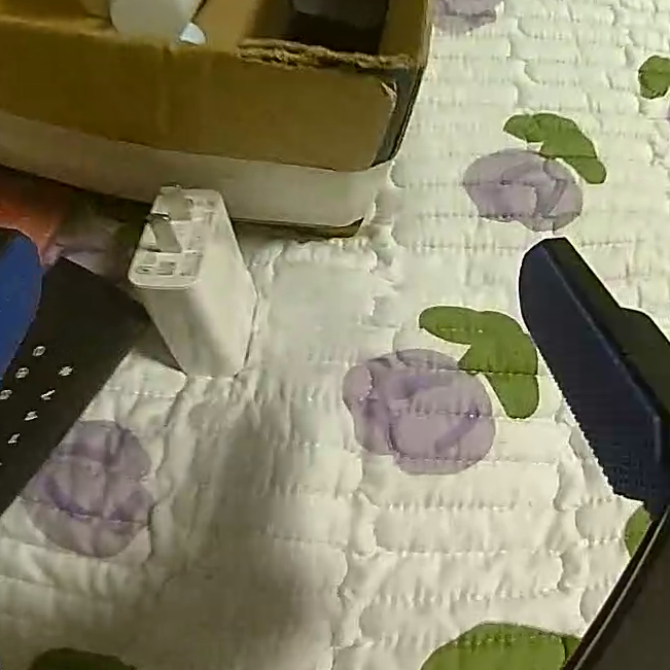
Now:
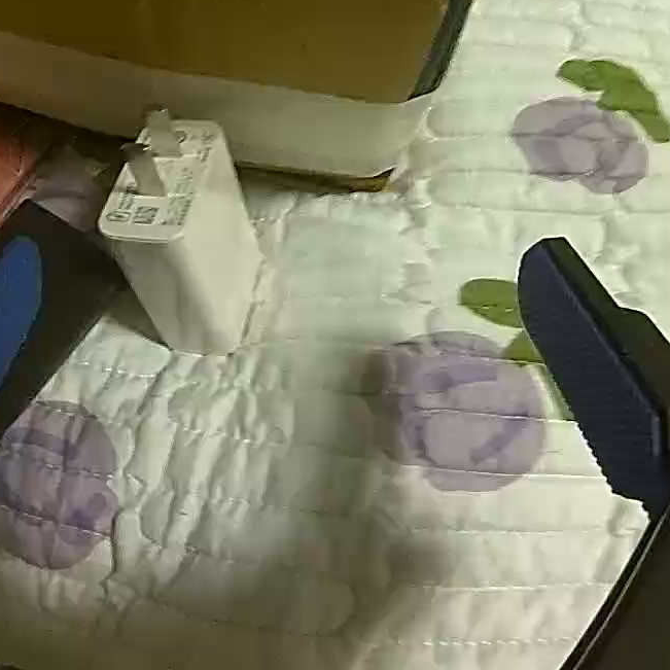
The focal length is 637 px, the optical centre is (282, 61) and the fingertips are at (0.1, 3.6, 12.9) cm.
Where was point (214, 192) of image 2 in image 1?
[218, 246]
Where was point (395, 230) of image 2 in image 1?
[366, 268]
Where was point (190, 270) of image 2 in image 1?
[203, 309]
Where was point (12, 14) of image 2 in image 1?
[47, 108]
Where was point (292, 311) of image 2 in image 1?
[284, 337]
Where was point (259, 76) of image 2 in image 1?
[250, 155]
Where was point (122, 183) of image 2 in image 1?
[145, 243]
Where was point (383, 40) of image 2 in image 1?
[347, 127]
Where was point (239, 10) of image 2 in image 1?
[235, 108]
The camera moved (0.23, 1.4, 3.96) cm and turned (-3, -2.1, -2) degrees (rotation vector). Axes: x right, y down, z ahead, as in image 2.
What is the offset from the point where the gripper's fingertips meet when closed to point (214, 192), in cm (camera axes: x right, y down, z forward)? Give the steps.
Match in image 1: (218, 246)
Lens distortion: small
Corrected for the turn = (218, 246) rotated by (3, 2.1, 2) degrees = (236, 208)
Disparity in x = 236 - 214 = 22 px
Pixels from centre = 236 - 282 = -46 px
Depth = (focal length * move right - pixels from centre * move ahead) / disparity = (637 * 0.23 - (-46) * 3.96) / 22 = (146.51 - (-182.16)) / 22 = 328.67 / 22 = 14.9 cm
Right of the camera = (x - centre x) * depth / focal length = (214 - 282) * 14.9 / 637 = -1.6 cm
Down from the camera = (y - centre y) * depth / focal length = (192 - 61) * 14.9 / 637 = 3.1 cm
From the fingertips = (right, down, depth) - fingertips = (-1.6, 3.1, 14.9) - (0.1, 3.6, 12.9) = (-1.7, -0.5, 2.0) cm
Would the fingertips close on that exact spot? no
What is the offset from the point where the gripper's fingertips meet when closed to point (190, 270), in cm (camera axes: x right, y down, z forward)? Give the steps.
Match in image 1: (203, 309)
Lens distortion: too large to triangulate
Estimated depth ≈ 13.7 cm
Right of the camera ≈ -2.1 cm
Down from the camera ≈ 4.7 cm
From the fingertips = (right, down, depth) - fingertips = (-2.1, 4.7, 13.7) - (0.1, 3.6, 12.9) = (-2.2, 1.1, 0.8) cm
Would the fingertips close on that exact spot? maybe
